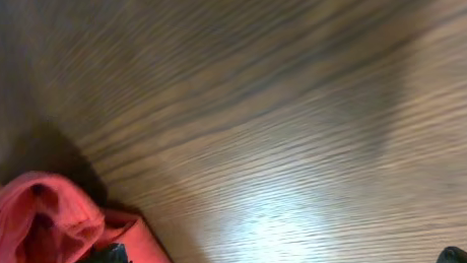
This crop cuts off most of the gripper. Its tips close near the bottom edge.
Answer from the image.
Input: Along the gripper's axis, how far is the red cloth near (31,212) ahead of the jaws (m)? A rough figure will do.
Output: 0.09m
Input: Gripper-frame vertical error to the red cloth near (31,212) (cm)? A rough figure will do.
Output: 5cm down
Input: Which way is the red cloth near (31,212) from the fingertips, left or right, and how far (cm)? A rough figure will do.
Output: 15cm to the left
